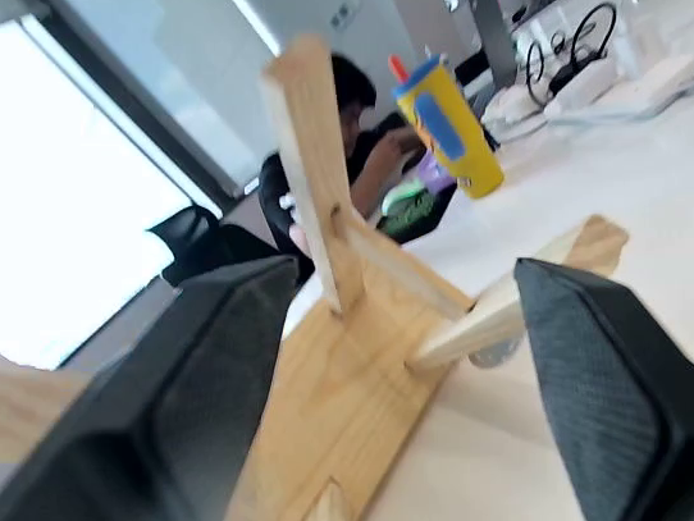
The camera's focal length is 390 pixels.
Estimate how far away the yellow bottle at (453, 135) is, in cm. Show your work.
True size ~ 20.8 cm
Edge pixels: (413, 73), (489, 192)
Size in the image = sqrt((489 - 413)**2 + (192 - 73)**2) = 141 px
Distance = focal length * true size / size in the image = 390 * 20.8 / 141 = 57.5 cm
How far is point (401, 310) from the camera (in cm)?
33.9
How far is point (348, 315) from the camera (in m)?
0.321
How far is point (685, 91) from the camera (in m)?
0.463
